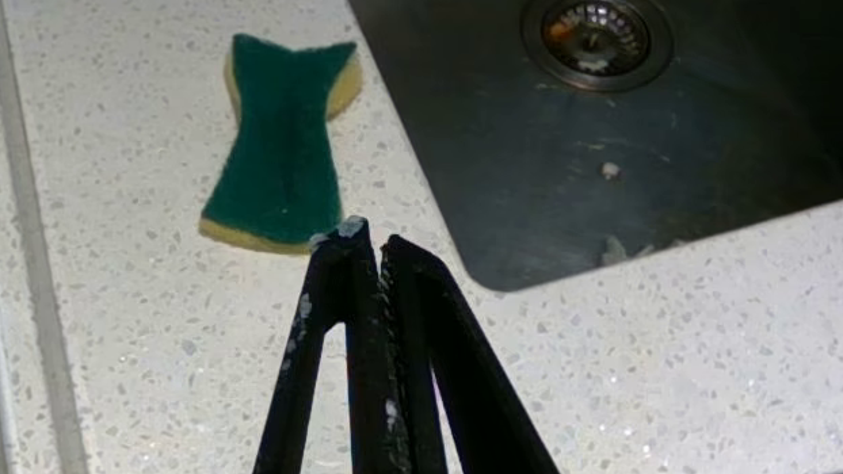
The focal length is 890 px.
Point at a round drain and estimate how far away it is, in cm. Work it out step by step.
Location: (599, 42)
Opposite edges: (523, 34), (670, 34)
Size in pixels = 670 - 523 = 147 px
Physical size: about 11.1 cm
Depth = focal length * physical size / size in pixels = 890 * 11.1 / 147 = 67.2 cm
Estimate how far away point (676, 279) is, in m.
0.330
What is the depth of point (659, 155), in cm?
61.6
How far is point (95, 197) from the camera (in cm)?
35.6
